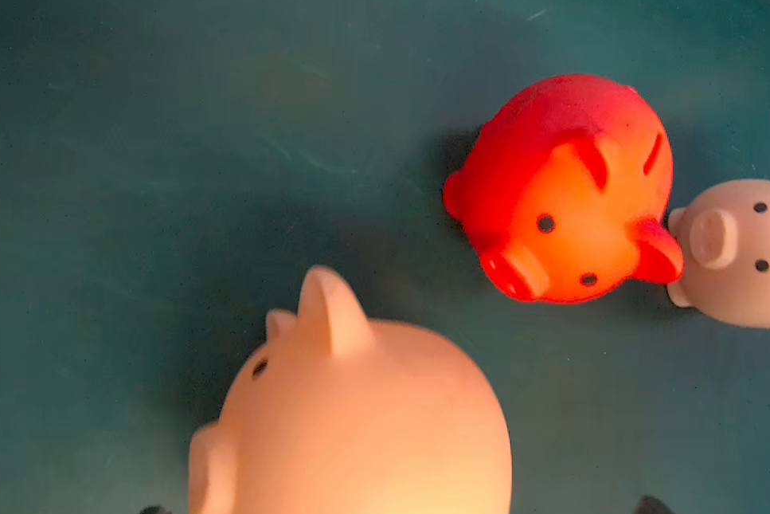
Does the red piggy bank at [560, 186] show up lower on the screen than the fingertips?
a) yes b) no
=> b
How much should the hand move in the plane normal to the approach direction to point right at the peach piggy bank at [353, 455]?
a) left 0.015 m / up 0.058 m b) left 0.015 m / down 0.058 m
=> b
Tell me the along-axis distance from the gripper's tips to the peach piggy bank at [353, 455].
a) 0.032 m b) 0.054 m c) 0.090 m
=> b
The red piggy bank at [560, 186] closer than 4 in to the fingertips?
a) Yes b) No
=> b
